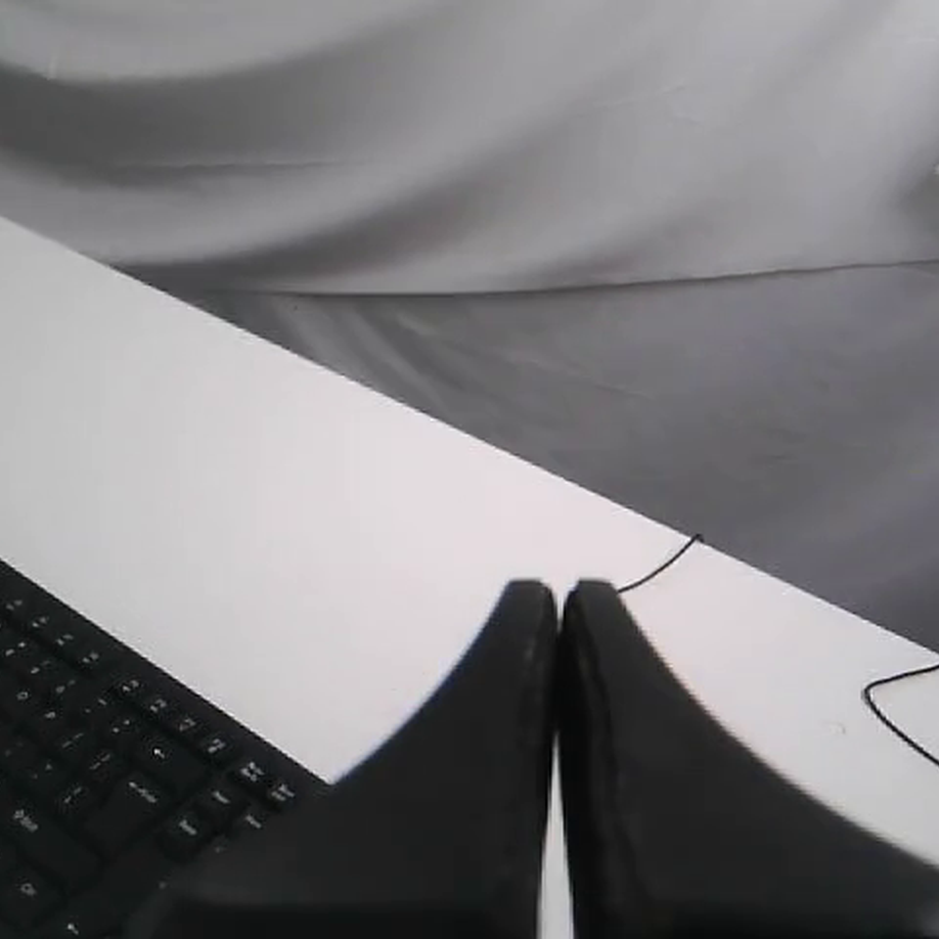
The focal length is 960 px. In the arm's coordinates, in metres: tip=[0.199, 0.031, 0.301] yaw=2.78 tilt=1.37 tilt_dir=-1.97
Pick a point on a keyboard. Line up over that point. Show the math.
Keyboard: pixel (85, 777)
Spot straight below the gripper: below the image
Gap right in the image ≈ -0.142 m
Gap up in the image ≈ 0.202 m
Image right, in the arm's axes = (cos(yaw), sin(yaw)) = (cos(2.78), sin(2.78)) = (-0.935, 0.354)
Image up, in the arm's axes = (-sin(yaw), cos(yaw)) = (-0.354, -0.935)
Move = gap right × image right + gap up × image up = -0.142 × (-0.935, 0.354) + 0.202 × (-0.354, -0.935) = (0.061, -0.239) m
Target = tip + move = (0.199, 0.031) + (0.061, -0.239) = (0.260, -0.208) m
Distance to move = √(0.061² + (-0.239)²) = 0.247 m
Lined up to begin with (within 0.02 m)? 0.247 ≥ 0.02, so no
